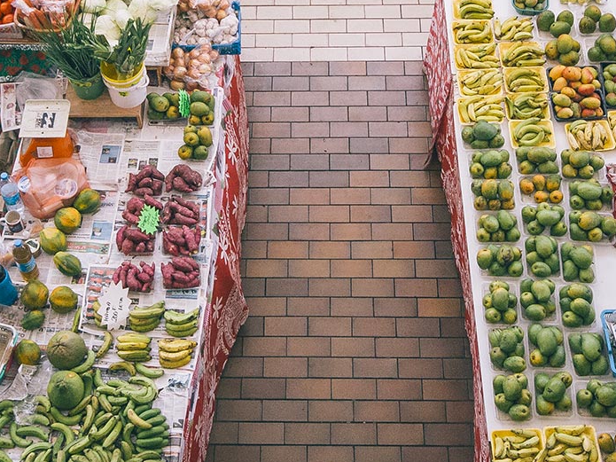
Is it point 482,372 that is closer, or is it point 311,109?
point 482,372

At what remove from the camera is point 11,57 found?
20.8ft

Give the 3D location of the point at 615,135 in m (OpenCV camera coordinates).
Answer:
(2.41, -0.75, 5.92)

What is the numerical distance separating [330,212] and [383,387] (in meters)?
1.74

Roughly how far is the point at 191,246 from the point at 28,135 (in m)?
1.44

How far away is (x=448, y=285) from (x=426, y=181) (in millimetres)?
1102

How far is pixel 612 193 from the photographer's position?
18.6 feet

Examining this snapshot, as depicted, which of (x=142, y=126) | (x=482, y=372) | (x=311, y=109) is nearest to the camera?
(x=482, y=372)

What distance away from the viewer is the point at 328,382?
6391 mm

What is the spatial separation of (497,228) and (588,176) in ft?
2.90

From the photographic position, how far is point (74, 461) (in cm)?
469

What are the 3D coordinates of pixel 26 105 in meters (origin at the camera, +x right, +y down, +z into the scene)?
(-2.08, -0.93, 5.71)

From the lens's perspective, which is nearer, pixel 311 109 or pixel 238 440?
pixel 238 440

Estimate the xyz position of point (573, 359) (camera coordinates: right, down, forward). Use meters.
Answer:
(1.77, 0.85, 5.06)

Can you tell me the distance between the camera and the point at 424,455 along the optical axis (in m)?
6.06

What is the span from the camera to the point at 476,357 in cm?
552

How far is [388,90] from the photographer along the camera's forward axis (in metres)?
7.79

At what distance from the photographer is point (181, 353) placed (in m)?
5.13

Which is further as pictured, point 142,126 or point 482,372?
point 142,126

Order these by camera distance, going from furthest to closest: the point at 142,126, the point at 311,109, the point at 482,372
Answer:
1. the point at 311,109
2. the point at 142,126
3. the point at 482,372

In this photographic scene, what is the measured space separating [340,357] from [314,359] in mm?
225

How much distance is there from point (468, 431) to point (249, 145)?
3381 millimetres

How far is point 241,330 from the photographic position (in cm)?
661
